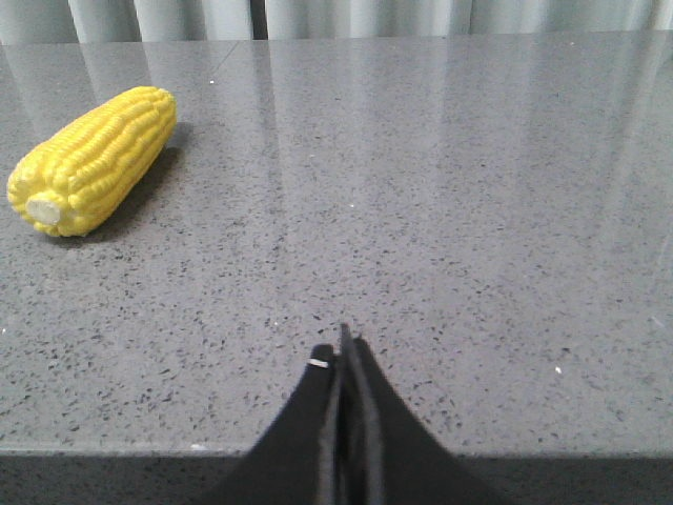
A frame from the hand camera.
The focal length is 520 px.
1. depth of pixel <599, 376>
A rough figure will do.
Depth: 0.19 m.
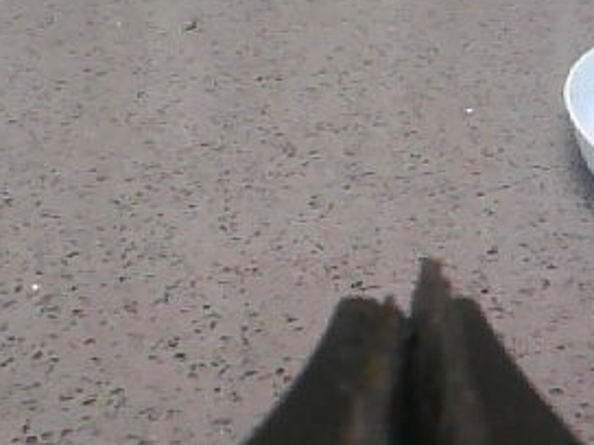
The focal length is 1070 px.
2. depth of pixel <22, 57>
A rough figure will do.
Depth: 0.42 m.
